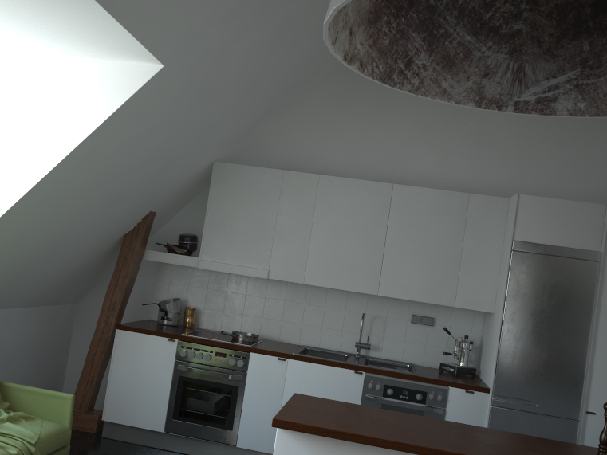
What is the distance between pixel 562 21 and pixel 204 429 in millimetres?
4702

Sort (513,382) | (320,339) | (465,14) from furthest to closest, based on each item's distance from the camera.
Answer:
(320,339)
(513,382)
(465,14)

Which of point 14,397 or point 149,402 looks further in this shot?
point 149,402

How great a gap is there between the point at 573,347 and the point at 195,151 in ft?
10.2

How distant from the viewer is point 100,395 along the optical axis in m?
6.36

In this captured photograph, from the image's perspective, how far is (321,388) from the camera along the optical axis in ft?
17.7

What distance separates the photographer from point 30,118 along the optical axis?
3986mm

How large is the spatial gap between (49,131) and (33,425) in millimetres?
1703

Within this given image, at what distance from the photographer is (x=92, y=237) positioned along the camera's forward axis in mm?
5328

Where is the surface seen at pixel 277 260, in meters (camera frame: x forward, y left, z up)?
(5.78, 0.21, -0.27)

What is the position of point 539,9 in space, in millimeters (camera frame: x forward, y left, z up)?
(1402, -459, 426)

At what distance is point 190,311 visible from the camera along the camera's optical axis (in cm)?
615

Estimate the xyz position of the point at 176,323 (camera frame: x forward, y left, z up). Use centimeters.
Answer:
(613, 111, -84)

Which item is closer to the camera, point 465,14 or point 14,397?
point 465,14

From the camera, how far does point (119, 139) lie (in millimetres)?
4263

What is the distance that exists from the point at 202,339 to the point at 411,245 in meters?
1.81

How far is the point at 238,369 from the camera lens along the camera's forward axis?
547 centimetres

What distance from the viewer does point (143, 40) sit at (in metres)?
3.53

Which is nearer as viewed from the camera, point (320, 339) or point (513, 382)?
point (513, 382)

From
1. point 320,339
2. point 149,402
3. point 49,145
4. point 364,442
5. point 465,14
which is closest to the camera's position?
point 465,14

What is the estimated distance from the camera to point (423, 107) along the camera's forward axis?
620 centimetres

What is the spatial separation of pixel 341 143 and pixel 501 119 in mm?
1364

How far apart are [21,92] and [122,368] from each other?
97.8 inches
